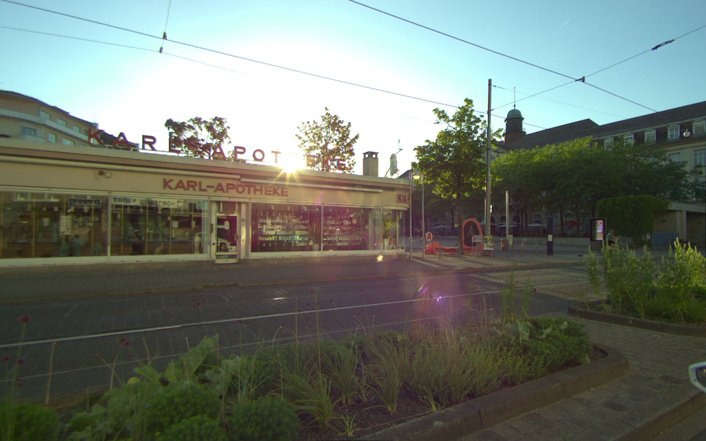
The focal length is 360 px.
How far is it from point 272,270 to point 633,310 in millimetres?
10047

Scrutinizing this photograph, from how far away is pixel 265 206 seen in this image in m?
38.7

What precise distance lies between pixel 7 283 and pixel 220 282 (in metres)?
5.18

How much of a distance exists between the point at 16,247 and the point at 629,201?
45.1m

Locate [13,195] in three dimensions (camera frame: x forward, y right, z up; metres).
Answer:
(11.47, -10.85, 0.85)

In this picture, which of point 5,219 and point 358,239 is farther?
point 358,239

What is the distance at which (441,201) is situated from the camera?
2407 inches

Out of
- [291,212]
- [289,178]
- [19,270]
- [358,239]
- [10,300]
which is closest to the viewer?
[10,300]

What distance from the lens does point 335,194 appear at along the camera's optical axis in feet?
56.6

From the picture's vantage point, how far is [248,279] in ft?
32.4

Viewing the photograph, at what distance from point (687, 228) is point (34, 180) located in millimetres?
63118

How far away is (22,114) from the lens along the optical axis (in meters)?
52.2

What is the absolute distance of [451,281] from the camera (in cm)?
1056

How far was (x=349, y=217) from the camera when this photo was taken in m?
45.2

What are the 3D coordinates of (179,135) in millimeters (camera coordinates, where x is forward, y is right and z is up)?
(27401, -13291, 6399)

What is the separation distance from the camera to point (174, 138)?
27383 mm

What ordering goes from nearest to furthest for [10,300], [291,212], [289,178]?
[10,300], [289,178], [291,212]

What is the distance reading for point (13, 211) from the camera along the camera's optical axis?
12901 mm

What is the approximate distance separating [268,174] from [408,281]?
8.01m

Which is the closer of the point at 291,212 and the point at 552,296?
the point at 552,296

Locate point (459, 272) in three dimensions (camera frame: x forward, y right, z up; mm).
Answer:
(12832, 3673, -1694)

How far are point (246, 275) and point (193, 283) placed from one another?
7.91 feet

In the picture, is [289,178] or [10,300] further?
[289,178]
